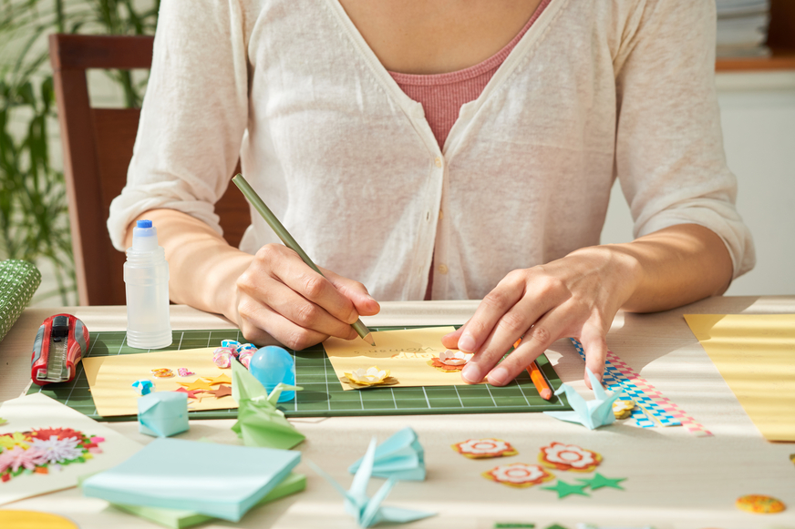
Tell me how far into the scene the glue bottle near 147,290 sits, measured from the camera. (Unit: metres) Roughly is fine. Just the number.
0.98

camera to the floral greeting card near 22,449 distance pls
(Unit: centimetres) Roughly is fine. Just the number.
80

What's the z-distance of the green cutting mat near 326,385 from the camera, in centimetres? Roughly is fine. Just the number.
91

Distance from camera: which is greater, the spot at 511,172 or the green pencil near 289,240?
spot at 511,172

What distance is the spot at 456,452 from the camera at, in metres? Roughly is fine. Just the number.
0.80

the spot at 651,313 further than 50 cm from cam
Yes.

